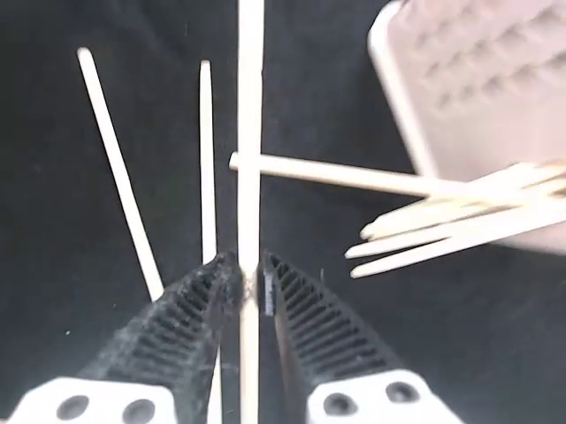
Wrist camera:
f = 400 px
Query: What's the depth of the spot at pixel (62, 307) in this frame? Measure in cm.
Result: I'd estimate 19.0 cm.
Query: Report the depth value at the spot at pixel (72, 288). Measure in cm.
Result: Approximately 19.1 cm.
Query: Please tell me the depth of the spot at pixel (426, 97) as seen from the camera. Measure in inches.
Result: Depth: 8.0 in.
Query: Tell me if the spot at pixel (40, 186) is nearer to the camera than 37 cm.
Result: yes
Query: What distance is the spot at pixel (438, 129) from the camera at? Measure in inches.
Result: Around 8.1 in.
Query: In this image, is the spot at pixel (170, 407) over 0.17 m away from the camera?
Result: no
